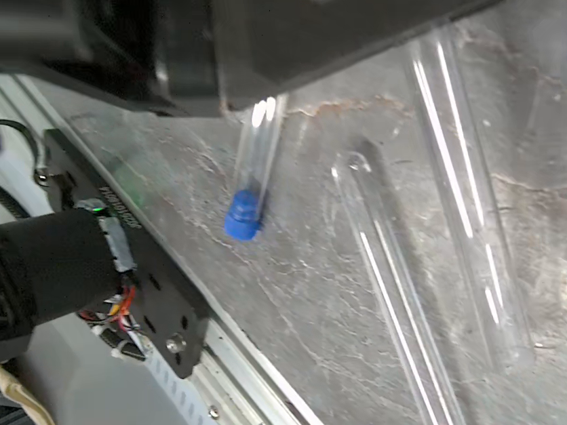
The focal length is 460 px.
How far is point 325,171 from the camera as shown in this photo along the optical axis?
193mm

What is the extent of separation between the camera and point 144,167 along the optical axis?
0.308m

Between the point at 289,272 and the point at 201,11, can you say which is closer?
the point at 201,11

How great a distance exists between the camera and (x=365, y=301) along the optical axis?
190 mm

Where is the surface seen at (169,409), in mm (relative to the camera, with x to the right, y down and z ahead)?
(-86, 146, 372)

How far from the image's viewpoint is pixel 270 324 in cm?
24.6

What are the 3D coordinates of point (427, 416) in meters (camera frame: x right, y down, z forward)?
(0.060, 0.079, 0.175)

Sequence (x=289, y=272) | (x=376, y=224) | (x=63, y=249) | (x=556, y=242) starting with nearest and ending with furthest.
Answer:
(x=556, y=242)
(x=376, y=224)
(x=289, y=272)
(x=63, y=249)

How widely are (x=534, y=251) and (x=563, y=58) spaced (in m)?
0.053

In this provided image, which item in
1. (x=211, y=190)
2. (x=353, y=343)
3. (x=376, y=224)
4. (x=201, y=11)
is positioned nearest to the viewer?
(x=201, y=11)

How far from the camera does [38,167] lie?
1.321ft

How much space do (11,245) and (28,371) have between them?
1.544 ft

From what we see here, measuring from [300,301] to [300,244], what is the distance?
0.029 metres

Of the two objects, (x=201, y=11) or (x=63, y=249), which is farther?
(x=63, y=249)

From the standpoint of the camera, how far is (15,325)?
27.8cm

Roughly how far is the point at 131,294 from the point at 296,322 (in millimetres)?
150

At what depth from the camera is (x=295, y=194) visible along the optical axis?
210mm

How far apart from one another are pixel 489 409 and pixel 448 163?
87mm

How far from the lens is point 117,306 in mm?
337

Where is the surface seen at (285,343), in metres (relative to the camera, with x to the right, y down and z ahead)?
(0.002, 0.065, 0.241)

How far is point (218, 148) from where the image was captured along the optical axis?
0.245m

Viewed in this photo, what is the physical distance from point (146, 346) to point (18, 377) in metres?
0.471

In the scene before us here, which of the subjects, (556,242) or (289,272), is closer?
(556,242)
